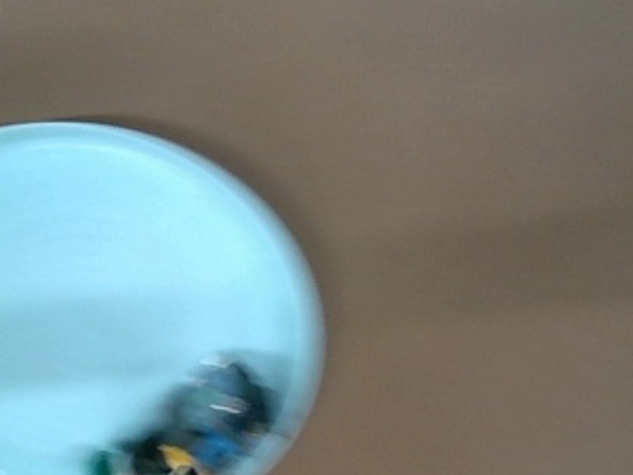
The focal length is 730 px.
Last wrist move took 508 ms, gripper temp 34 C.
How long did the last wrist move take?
508 ms
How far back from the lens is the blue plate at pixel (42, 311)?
29.9 cm
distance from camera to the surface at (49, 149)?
27.6 cm
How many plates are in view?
There is one plate in view.
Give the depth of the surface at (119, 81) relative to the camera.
27.6 cm
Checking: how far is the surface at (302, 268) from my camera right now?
31.2 cm
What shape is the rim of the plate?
The rim is round.
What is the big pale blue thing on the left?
It looks like a plate or shallow dish, partly cut off by the frame.
